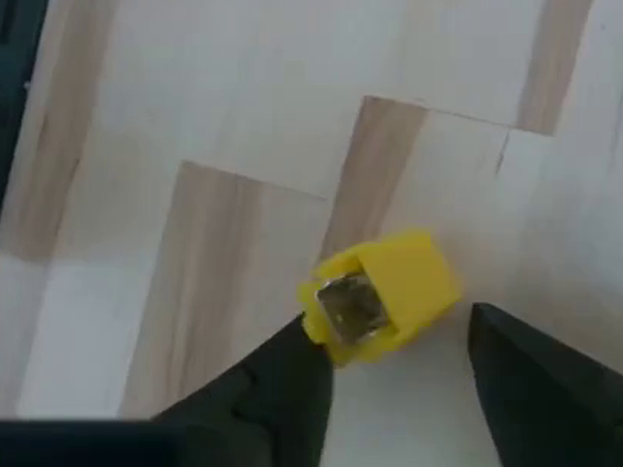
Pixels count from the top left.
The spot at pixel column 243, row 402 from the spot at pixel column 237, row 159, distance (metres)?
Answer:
0.071 m
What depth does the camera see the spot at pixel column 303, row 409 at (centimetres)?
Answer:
7.4 cm
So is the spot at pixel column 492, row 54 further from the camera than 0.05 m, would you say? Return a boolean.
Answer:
true
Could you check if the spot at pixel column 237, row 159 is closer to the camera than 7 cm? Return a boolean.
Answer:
false
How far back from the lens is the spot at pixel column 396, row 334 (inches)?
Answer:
3.4 in
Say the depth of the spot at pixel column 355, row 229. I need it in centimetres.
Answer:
11.2 cm
